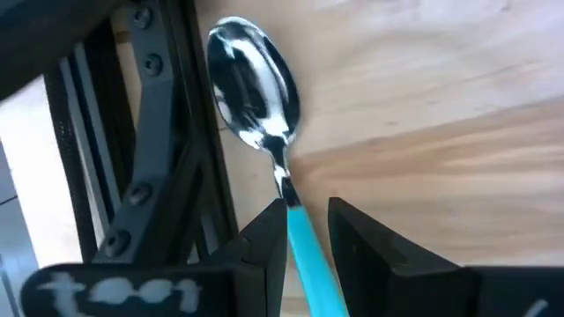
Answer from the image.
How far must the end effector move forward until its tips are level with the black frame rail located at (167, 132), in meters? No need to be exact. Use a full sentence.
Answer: Projected onto the approach axis, the distance from the fingertips to the black frame rail located at (167, 132) comes to 0.03 meters.
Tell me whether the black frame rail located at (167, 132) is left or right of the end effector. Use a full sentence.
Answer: Aligning the TCP with the black frame rail located at (167, 132) requires a shift to the left.
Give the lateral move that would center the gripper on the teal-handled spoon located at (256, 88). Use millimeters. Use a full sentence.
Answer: To be in line with the teal-handled spoon located at (256, 88), the fingertips should slide 24 millimeters left.
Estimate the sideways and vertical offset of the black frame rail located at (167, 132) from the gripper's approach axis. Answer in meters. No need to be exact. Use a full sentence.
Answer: The in-plane displacement from the gripper axis to the black frame rail located at (167, 132) amounts to 0.06 meters left and 0.02 meters up.
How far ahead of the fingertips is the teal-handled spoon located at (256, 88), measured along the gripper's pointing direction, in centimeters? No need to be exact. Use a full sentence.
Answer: The fingertips would draw even with the teal-handled spoon located at (256, 88) after a forward move of 4 centimeters.
